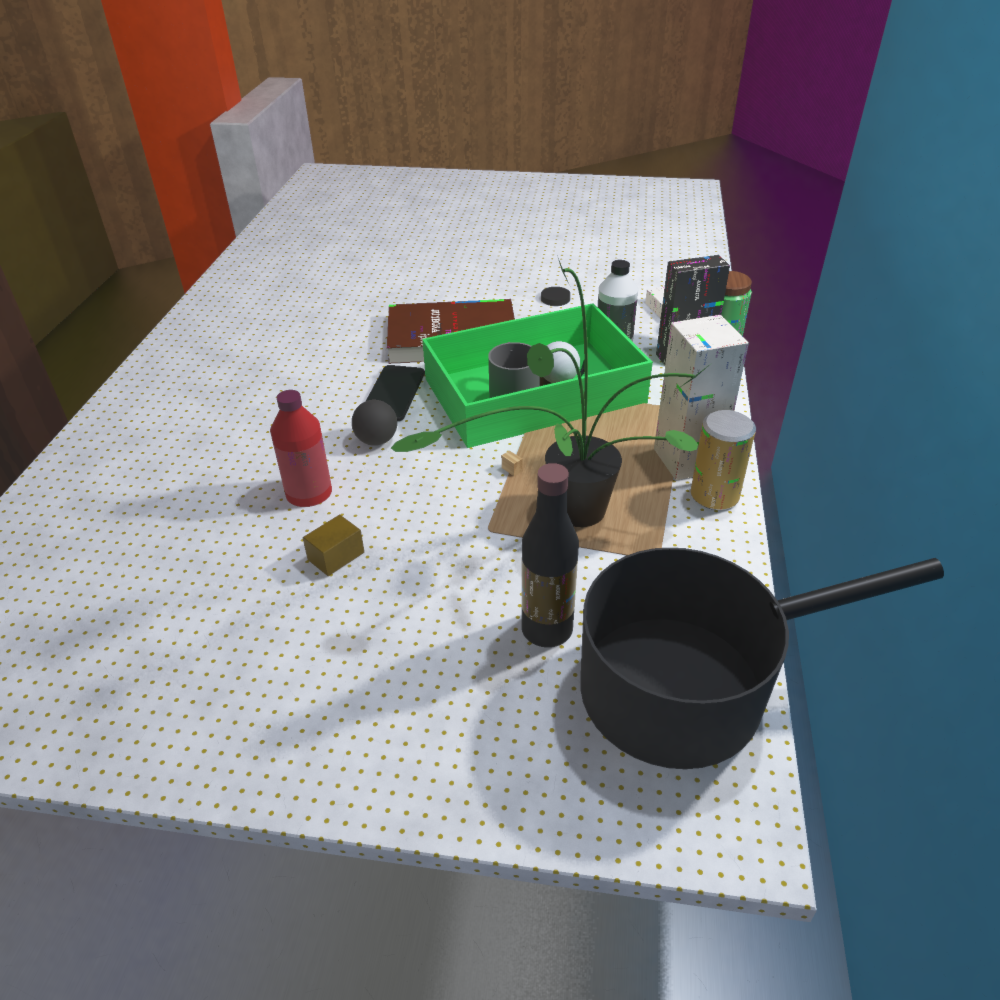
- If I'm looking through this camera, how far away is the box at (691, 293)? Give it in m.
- 1.30 meters.
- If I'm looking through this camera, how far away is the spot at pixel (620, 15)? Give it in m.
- 4.09 meters.
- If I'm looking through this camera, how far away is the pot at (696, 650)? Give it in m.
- 0.93 meters.
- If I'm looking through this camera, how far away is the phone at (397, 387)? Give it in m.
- 1.33 meters.
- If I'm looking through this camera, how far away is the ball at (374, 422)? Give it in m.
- 1.18 meters.
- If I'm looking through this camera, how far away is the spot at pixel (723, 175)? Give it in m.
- 4.37 meters.
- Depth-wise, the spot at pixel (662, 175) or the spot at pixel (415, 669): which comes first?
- The spot at pixel (415, 669).
